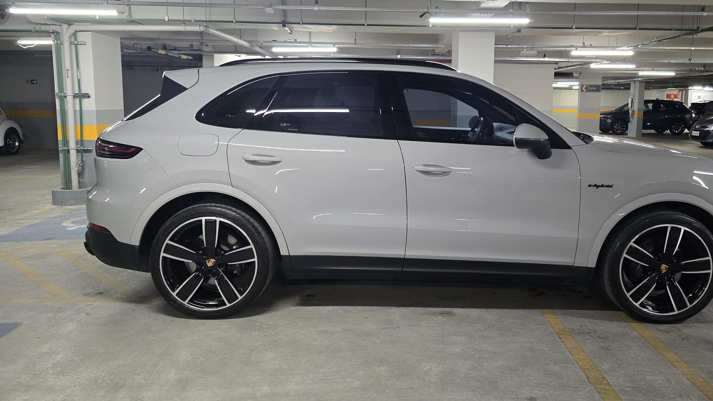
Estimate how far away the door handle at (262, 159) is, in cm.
332.4
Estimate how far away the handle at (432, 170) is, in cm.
336.1
